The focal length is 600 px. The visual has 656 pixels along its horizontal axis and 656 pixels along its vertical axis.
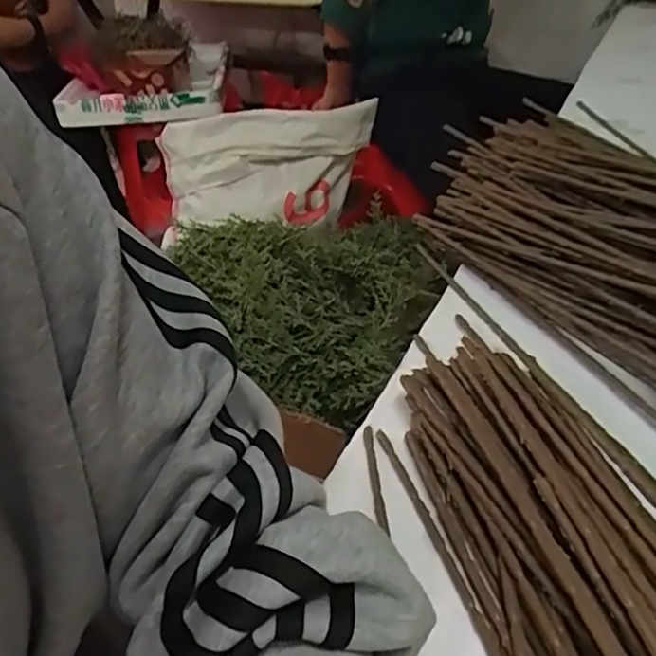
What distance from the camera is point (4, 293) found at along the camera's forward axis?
0.19 meters

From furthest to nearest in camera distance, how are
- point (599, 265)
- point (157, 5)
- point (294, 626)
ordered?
point (157, 5), point (599, 265), point (294, 626)

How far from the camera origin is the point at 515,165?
0.58m

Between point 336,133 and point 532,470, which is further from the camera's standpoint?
point 336,133

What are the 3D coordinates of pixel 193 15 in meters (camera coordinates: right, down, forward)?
(-0.554, -1.291, 2.497)

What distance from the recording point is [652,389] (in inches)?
15.44

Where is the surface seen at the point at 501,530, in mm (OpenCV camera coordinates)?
(90, 105, 314)

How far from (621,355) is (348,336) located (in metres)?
0.40

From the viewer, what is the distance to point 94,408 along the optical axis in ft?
0.77

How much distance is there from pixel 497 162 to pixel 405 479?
1.260 ft

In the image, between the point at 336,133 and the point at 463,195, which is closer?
the point at 463,195

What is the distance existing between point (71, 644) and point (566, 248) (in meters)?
0.41

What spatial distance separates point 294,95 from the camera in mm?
1890

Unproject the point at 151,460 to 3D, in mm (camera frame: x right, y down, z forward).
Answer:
(-78, 58, 266)

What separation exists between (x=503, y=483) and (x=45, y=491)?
0.22m

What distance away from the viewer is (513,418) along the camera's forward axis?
34.9 centimetres

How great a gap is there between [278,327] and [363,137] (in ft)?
1.99

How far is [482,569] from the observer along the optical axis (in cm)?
31.5

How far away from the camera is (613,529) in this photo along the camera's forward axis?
29.0 cm

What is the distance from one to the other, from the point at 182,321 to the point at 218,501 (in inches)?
3.48

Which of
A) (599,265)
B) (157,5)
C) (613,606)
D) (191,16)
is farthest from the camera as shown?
(191,16)

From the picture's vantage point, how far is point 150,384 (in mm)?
262
